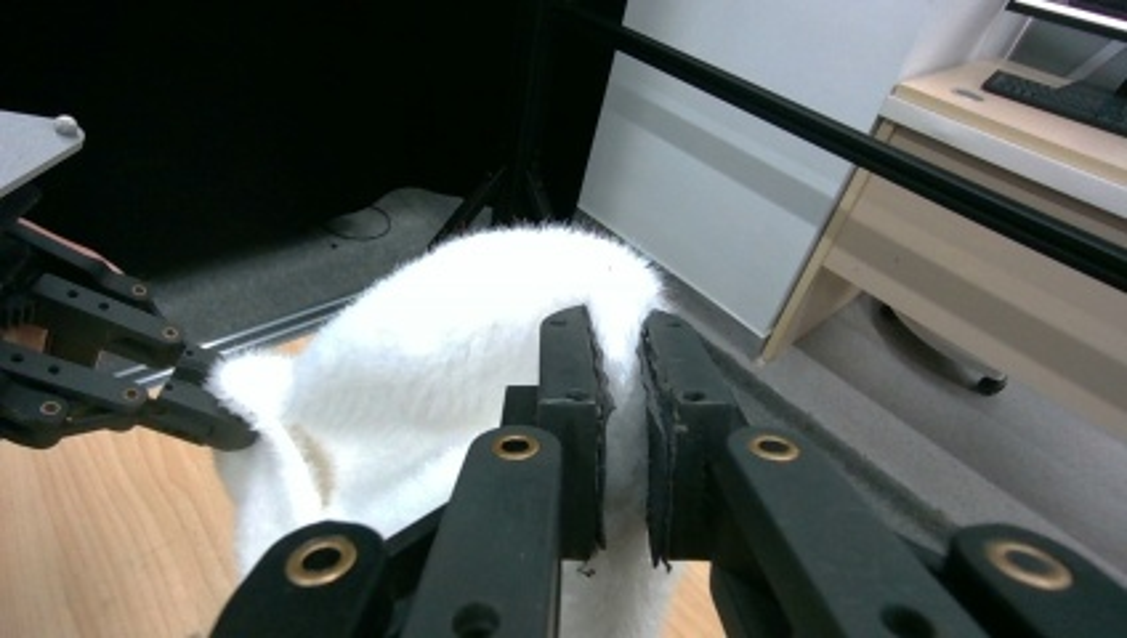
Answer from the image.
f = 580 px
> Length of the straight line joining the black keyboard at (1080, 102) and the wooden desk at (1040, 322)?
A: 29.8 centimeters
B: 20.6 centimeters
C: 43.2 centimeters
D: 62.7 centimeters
C
